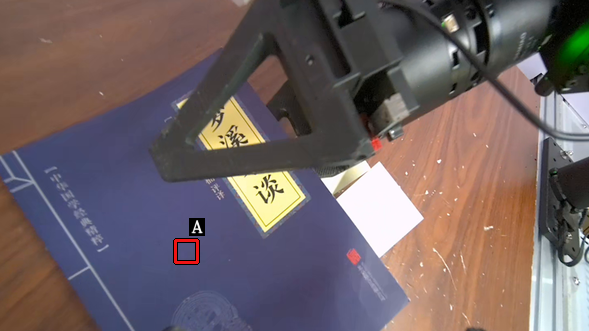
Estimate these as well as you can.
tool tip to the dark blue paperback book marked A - 10.2 cm.
